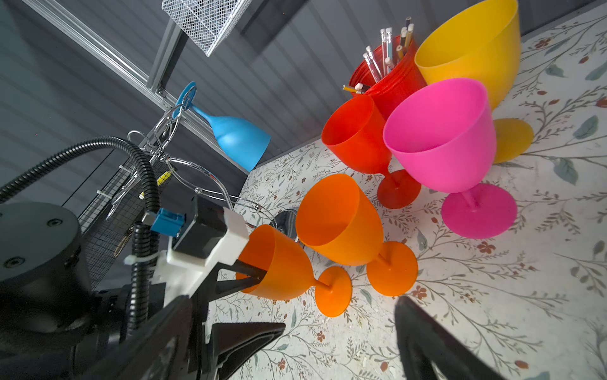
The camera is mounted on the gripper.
Operator: Moving a pointer leftward across the image, is the pink goblet @ [439, 131] reached after the orange goblet @ [340, 210]?
Robot: no
Operator: To make the pink goblet @ [439, 131]'s bounding box enclose the orange goblet @ [340, 210] as well, do you extend it on the left or right side?
Robot: left
Operator: If the image is revealed gradually from the bottom up, which of the pink goblet @ [439, 131] or the orange goblet @ [340, 210] appears last?
Robot: the pink goblet
